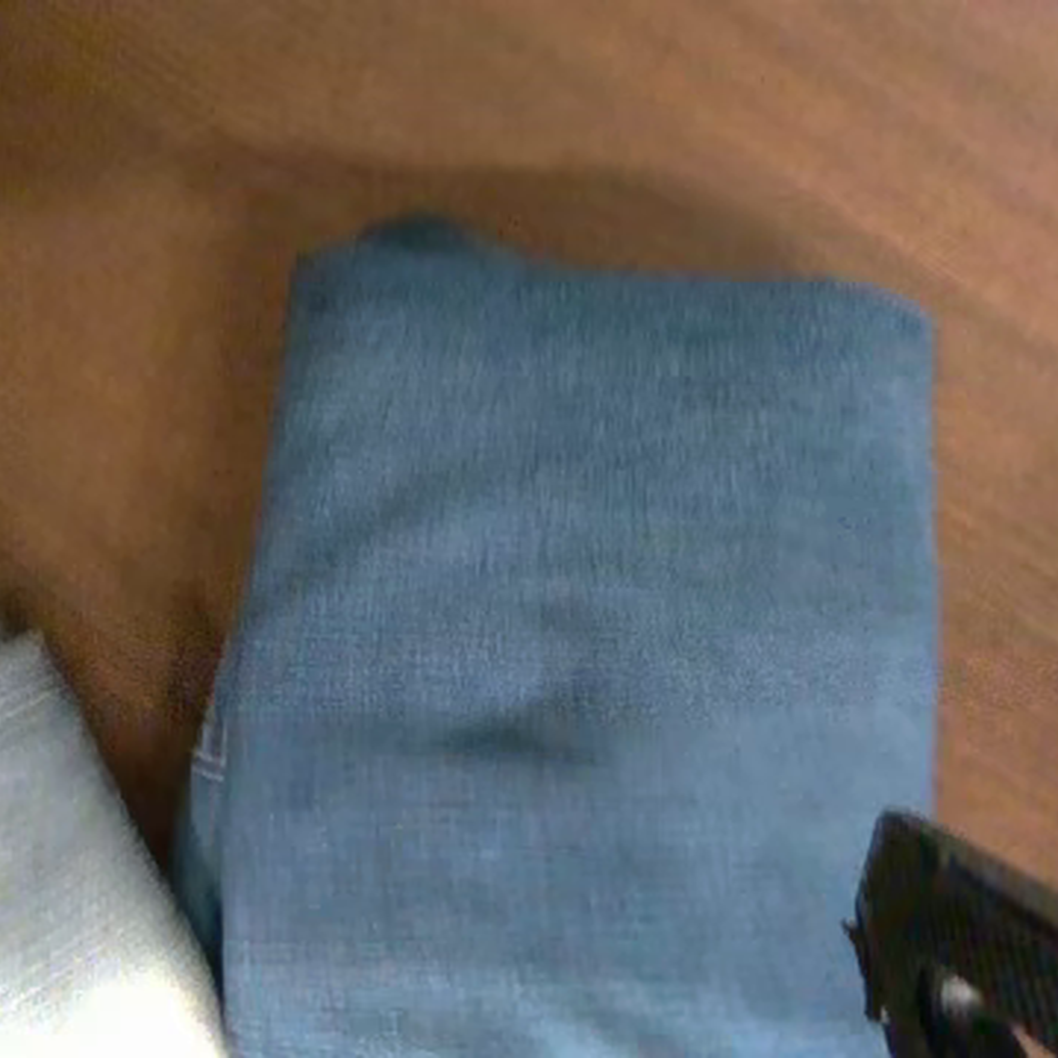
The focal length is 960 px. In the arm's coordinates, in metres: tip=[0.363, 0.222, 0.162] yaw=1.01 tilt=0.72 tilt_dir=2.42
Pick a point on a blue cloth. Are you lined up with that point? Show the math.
Blue cloth: at (568, 739)
Spot straight below the gripper: (327, 819)
Error right in the image: about 0.055 m
Error up in the image: about 0.018 m
Image right, in the arm's axes = (cos(yaw), sin(yaw)) = (cos(1.01), sin(1.01)) = (0.532, 0.847)
Image up, in the arm's axes = (-sin(yaw), cos(yaw)) = (-0.847, 0.532)
Move = error right * image right + error up * image up = 0.055 * (0.532, 0.847) + 0.018 * (-0.847, 0.532) = (0.014, 0.056) m
New position = tip + move = (0.363, 0.222) + (0.014, 0.056) = (0.377, 0.278) m
Distance to move = sqrt(0.014^2 + 0.056^2) = 0.058 m
Lined up (within 0.02 m)? 0.058 >= 0.02, so no
